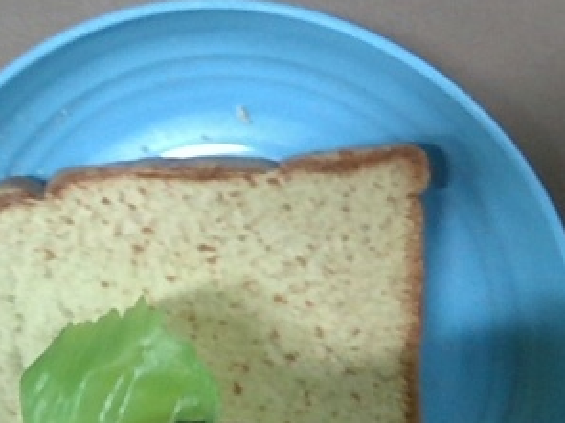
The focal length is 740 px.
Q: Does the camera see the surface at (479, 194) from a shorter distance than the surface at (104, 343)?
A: No
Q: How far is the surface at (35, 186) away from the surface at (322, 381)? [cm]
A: 9.7
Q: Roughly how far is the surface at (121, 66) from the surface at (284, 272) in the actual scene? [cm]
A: 7.3
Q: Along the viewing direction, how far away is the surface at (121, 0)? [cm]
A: 21.7
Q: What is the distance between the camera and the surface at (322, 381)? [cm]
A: 20.1
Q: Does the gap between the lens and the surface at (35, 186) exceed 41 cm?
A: No
